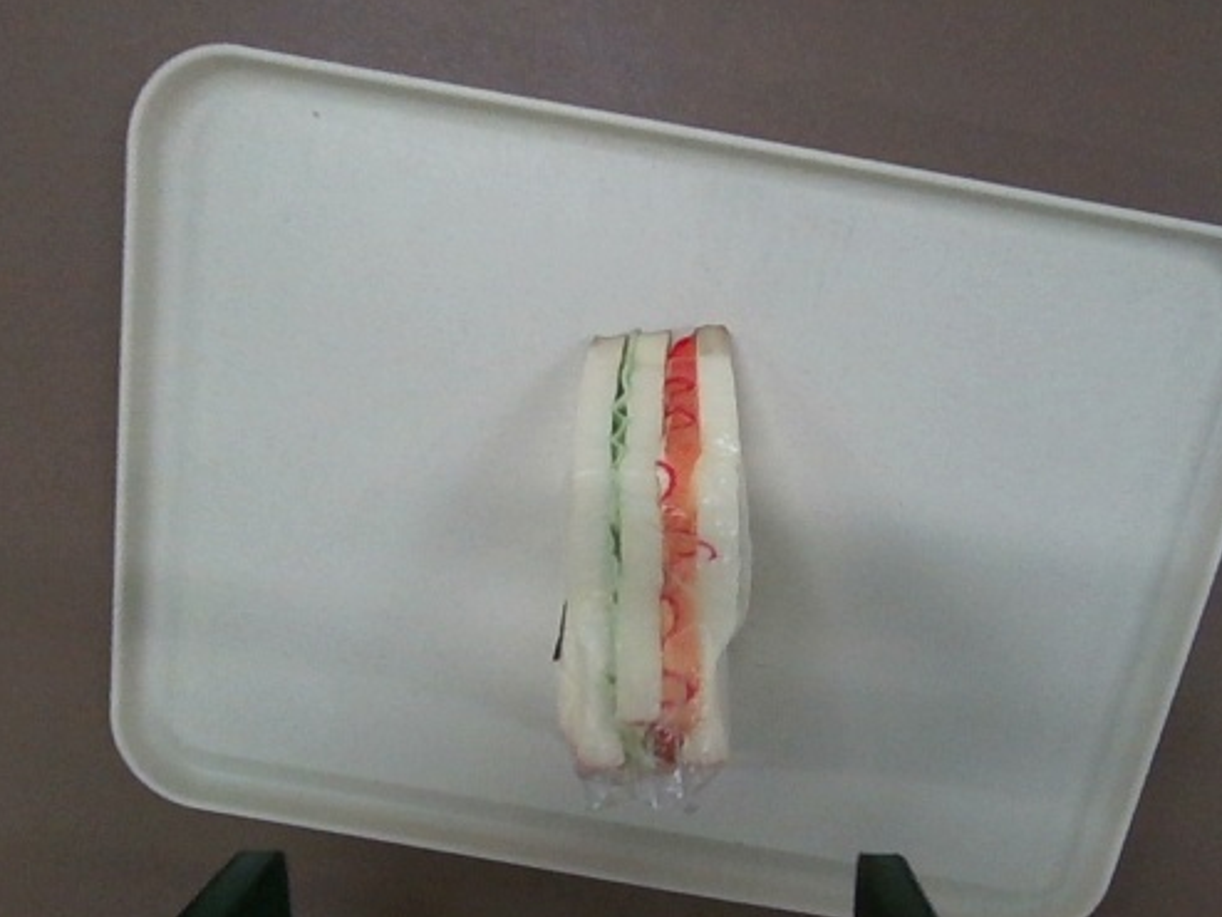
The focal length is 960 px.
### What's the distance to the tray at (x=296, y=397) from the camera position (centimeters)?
33.2cm.

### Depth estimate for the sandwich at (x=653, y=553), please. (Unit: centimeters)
26.3cm.

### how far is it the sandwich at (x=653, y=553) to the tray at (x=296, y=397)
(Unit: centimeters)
15.1cm.

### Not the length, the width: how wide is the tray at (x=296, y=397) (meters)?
0.270m.

